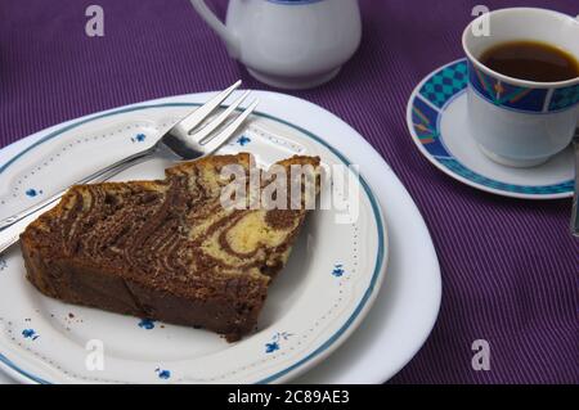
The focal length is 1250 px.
> What distance is the saucer near (463, 149) from the camera at?
That's 76.6 centimetres.
